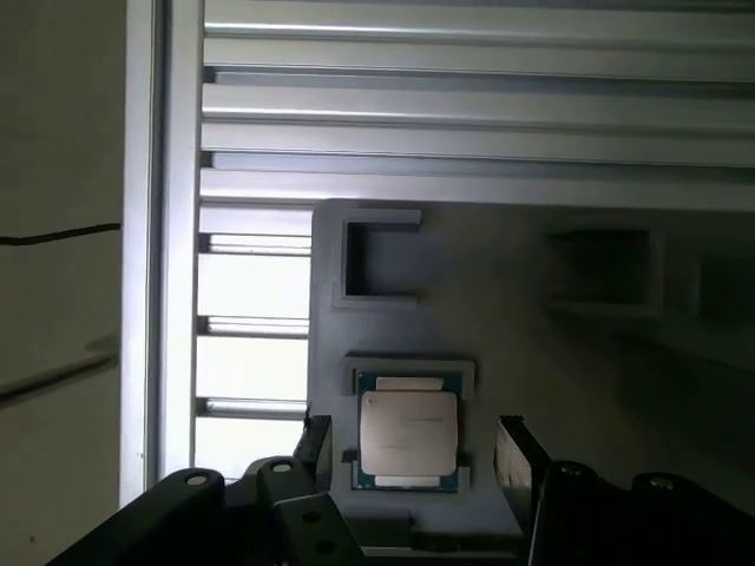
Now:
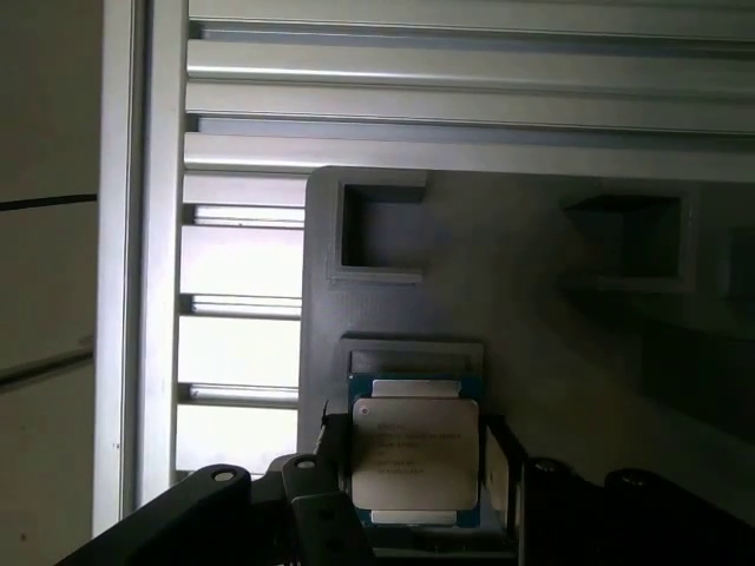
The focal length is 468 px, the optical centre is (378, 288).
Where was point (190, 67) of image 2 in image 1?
[205, 109]
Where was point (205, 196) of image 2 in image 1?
[220, 226]
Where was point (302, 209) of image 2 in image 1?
[309, 237]
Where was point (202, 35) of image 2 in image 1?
[215, 79]
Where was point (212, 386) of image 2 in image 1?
[228, 399]
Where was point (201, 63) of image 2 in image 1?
[215, 104]
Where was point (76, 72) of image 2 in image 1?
[80, 81]
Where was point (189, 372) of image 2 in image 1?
[206, 387]
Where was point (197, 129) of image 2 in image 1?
[212, 164]
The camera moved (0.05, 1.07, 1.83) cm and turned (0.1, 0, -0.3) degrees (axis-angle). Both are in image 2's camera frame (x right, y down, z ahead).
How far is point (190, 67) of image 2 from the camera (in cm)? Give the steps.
Same point in image 1: (205, 109)
Lens distortion: small
Without the rotation = (205, 109) rotated by (-0.1, 0, 0.3) degrees = (206, 109)
Parallax in y = 109 - 67 = 42 px
Pixels from centre = 109 - 288 = -179 px
Depth = (focal length * move down - pixels from centre * move ahead) / parallax = (468 * 1.07 - (-179) * 1.83) / 42 = (500.76 - (-327.57)) / 42 = 828.33 / 42 = 19.7 cm
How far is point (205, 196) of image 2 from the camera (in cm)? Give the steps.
Same point in image 1: (220, 226)
Lens distortion: small
Without the rotation = (220, 226) rotated by (-0.1, 0, 0.3) degrees = (220, 226)
Parallax in y = 226 - 196 = 30 px
Pixels from centre = 226 - 288 = -62 px
Depth = (focal length * move down - pixels from centre * move ahead) / parallax = (468 * 1.07 - (-62) * 1.83) / 30 = (500.76 - (-113.46)) / 30 = 614.22 / 30 = 20.5 cm
